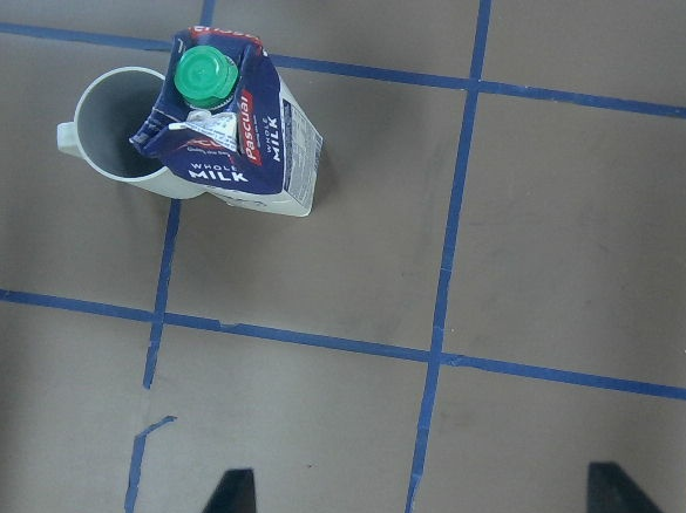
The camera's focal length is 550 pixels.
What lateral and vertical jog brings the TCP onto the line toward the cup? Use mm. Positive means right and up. [-212, 163]
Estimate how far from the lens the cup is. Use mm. 414
